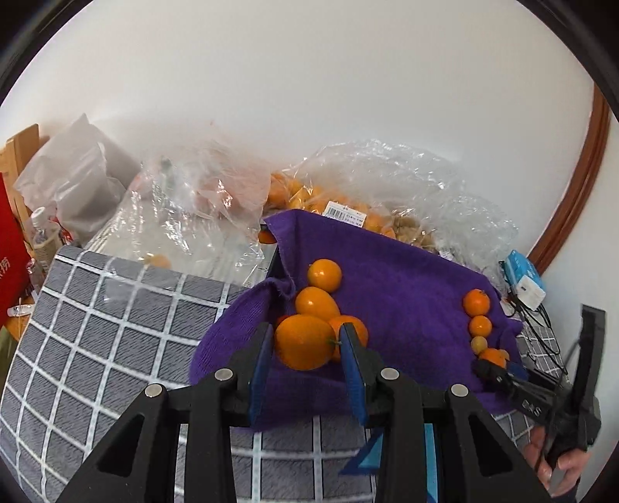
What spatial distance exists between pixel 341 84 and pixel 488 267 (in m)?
0.43

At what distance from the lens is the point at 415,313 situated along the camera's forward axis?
0.25 metres

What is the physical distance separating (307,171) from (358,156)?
0.256 feet

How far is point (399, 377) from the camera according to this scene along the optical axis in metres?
0.07

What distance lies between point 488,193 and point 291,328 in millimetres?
519

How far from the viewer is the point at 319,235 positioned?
282 millimetres

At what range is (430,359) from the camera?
20.9 cm

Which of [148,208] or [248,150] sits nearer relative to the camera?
[148,208]

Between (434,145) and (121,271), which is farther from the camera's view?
(434,145)

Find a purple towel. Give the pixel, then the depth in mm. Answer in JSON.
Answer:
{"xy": [406, 279], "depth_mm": 294}

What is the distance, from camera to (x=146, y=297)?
176 millimetres

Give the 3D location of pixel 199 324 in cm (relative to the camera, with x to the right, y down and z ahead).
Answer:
(-8.9, 4.7, 18.1)

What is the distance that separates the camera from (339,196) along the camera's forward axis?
335 mm

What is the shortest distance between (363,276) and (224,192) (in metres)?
0.19

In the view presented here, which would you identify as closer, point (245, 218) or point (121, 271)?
point (121, 271)

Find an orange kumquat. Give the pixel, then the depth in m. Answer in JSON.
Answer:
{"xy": [304, 343], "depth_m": 0.112}

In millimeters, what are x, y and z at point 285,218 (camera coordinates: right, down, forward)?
(-23, -57, 264)

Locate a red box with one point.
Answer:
(10, 255)

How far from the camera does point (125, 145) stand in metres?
0.33

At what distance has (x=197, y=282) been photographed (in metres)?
0.20
